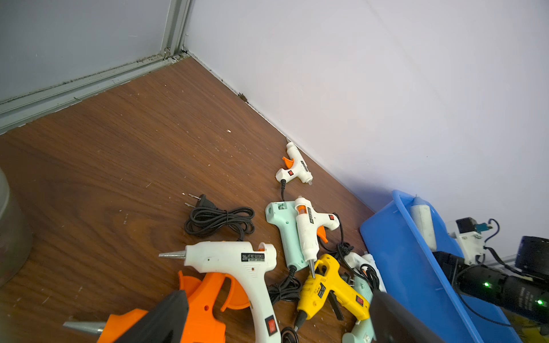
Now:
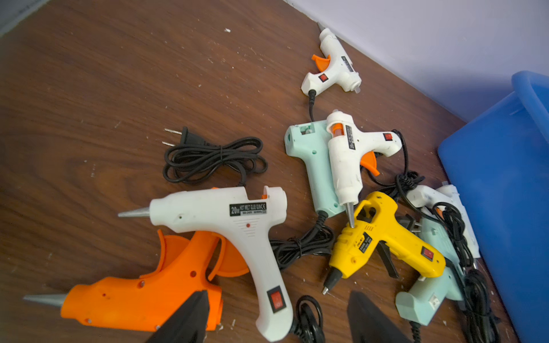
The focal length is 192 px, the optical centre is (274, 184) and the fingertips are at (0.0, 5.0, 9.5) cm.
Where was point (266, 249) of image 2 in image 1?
[264, 288]
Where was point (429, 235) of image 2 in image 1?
[359, 288]
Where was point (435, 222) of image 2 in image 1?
[362, 279]
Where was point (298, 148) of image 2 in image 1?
[276, 218]
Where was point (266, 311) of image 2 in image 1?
[263, 334]
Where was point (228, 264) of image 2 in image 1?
[235, 299]
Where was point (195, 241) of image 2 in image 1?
[209, 281]
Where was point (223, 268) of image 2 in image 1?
[232, 302]
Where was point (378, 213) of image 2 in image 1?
[328, 269]
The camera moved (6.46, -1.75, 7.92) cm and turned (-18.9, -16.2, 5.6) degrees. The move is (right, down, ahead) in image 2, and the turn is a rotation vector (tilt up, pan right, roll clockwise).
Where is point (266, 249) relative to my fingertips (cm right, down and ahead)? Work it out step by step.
Same point in image 1: (264, 288)
Lens distortion: small
With the camera's turn undone = (264, 288) rotated by (18.9, 16.2, -5.6) degrees = (324, 216)
Shift in x = 324 - 266 = 58 px
Pixels from centre = 324 - 274 = 50 px
Depth = (focal length * move right - pixels from centre * move ahead) / shift = (192 * 6.46 - 50 * 7.92) / 58 = (1240.32 - 396) / 58 = 844.32 / 58 = 14.6 cm
Right of the camera ≈ -0.6 cm
Down from the camera ≈ 4.6 cm
From the fingertips = (right, down, depth) - fingertips = (-0.6, 4.6, 14.6) - (0.0, 5.0, 9.5) = (-0.6, -0.4, 5.1) cm
Between the fingers? no
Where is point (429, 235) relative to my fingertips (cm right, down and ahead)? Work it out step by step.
Same point in image 1: (359, 288)
Lens distortion: small, but non-square pixels can throw off triangulation
Estimated depth ≈ 25.2 cm
Right of the camera ≈ 20.3 cm
Down from the camera ≈ 6.1 cm
From the fingertips = (right, down, depth) - fingertips = (20.3, 6.1, 25.2) - (0.0, 5.0, 9.5) = (20.3, 1.1, 15.7) cm
Between the fingers? no
